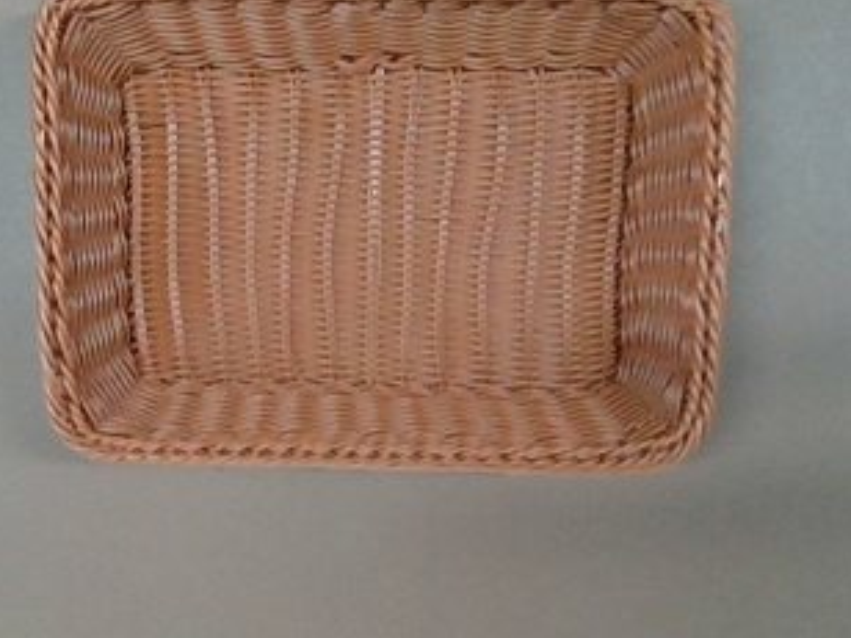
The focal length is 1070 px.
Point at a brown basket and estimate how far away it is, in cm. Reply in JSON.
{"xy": [379, 214], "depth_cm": 59.2}
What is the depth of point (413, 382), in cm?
60.9
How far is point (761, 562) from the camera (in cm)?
62.0
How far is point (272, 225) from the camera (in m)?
0.595
